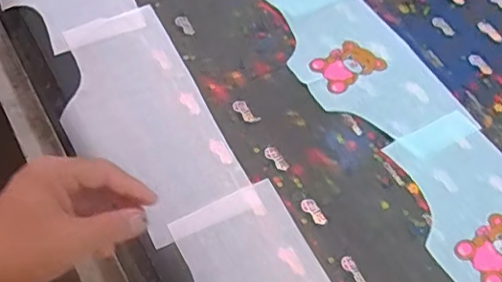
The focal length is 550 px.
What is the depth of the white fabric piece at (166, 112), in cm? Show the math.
Opposite edges: (82, 25), (190, 213)
Physical size ≈ 25.1 cm
Apparent size = √((190 - 82)² + (213 - 25)²) = 217 px
Depth = focal length × physical size / apparent size = 550 × 25.1 / 217 = 63.6 cm
